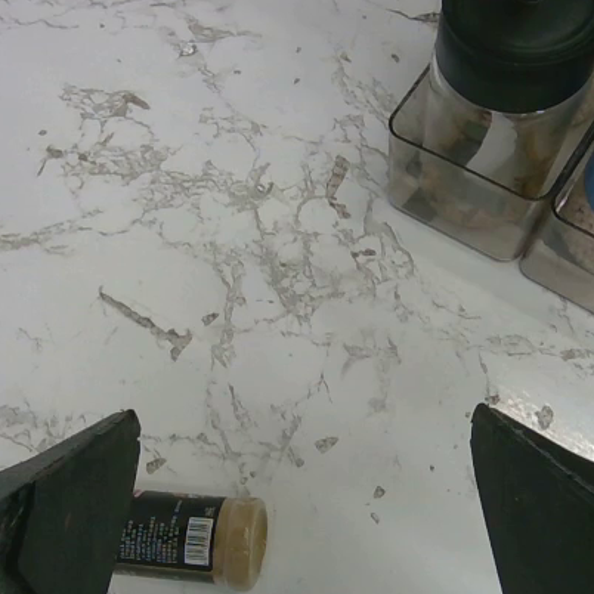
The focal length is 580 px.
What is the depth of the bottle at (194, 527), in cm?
23.9
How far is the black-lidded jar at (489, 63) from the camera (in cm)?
21.8
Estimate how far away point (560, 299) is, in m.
0.29
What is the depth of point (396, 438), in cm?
27.8
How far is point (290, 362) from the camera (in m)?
0.29
